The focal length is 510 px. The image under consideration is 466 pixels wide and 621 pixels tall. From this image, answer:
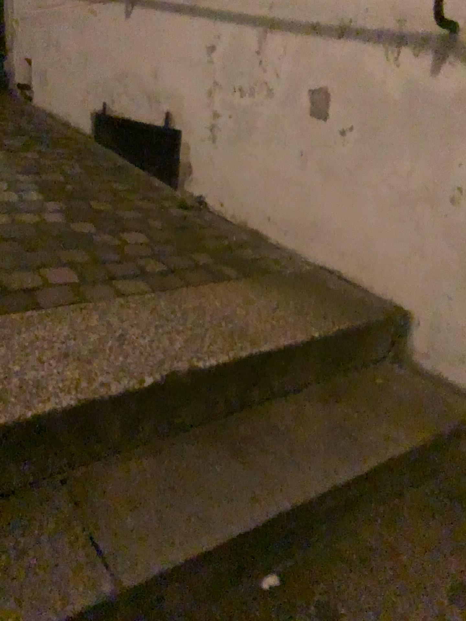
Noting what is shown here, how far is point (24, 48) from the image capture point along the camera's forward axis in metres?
3.31

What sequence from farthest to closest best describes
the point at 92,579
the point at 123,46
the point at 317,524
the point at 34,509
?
the point at 123,46, the point at 317,524, the point at 34,509, the point at 92,579

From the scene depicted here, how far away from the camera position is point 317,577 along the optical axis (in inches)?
40.8

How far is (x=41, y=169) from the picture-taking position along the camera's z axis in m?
2.17

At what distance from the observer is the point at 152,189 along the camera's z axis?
2.22 meters

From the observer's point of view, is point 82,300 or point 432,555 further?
point 82,300

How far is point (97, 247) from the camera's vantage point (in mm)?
1571

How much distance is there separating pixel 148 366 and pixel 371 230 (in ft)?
2.81

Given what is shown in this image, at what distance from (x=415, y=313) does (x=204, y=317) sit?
64cm

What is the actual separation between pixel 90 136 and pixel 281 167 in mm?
1510

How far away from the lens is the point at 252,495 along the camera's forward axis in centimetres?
100

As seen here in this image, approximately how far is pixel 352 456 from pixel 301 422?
0.15 metres

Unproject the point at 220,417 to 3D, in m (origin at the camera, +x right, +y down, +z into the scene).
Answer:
(-0.03, 0.27, 1.20)

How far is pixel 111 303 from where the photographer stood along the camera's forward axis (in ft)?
4.22

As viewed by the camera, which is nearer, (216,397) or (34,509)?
(34,509)

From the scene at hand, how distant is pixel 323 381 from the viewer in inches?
55.3

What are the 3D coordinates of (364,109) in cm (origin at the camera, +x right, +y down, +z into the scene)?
(39, -57, 150)

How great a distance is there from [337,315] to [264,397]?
33cm

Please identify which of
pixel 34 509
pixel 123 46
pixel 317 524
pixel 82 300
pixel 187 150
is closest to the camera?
pixel 34 509

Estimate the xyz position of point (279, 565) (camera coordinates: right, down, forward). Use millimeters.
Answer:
(96, 536, 1038)

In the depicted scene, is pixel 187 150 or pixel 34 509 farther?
pixel 187 150

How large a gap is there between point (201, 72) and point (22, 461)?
1.67m

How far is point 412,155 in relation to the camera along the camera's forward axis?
140 centimetres
